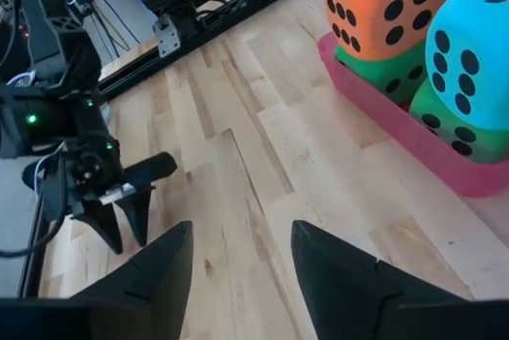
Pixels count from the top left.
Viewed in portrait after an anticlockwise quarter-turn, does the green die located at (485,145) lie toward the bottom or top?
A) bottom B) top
B)

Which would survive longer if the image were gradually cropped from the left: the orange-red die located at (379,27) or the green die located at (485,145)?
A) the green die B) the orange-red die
A)

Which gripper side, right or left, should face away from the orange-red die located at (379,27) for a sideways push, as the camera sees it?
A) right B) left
B)

